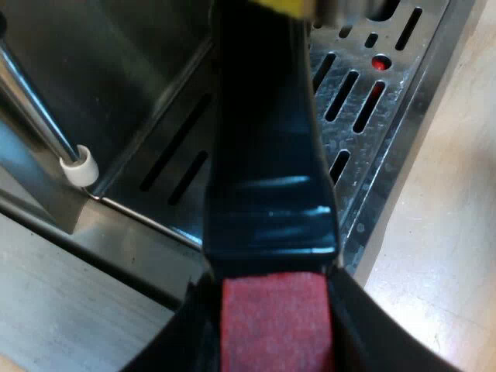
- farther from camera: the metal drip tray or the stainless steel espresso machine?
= metal drip tray
